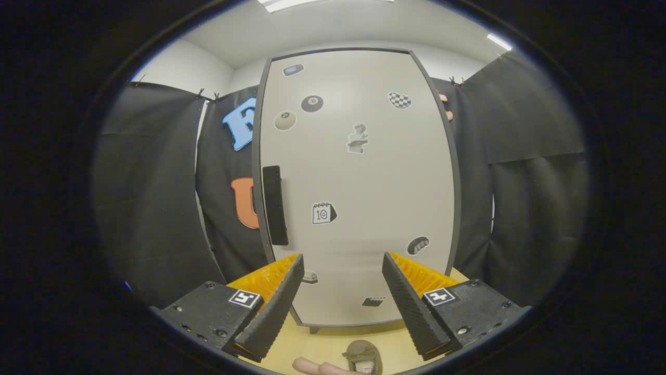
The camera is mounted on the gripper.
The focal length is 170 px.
How far is the point at (264, 100) from me, looking through this camera? Tell me briefly. 10.6 inches, roughly.
What distance is the black handle at (275, 206) from the camera at? Tell me briefly. Its depth is about 10.2 inches.
What's the camera depth reading for the point at (337, 120)? Tell me briefly. Its depth is about 10.3 inches.
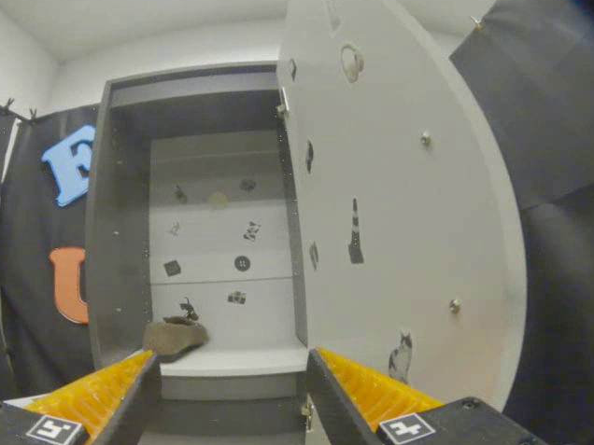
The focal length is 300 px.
How far is the point at (161, 239) from me, looking through this camera? Tell me briefly. 27.4 inches, roughly.
What distance is the point at (162, 231) from the camera at? Tell me briefly. Its depth is about 27.7 inches.
What's the camera depth reading for the point at (284, 390)? Tell me briefly. Its depth is about 26.1 inches.
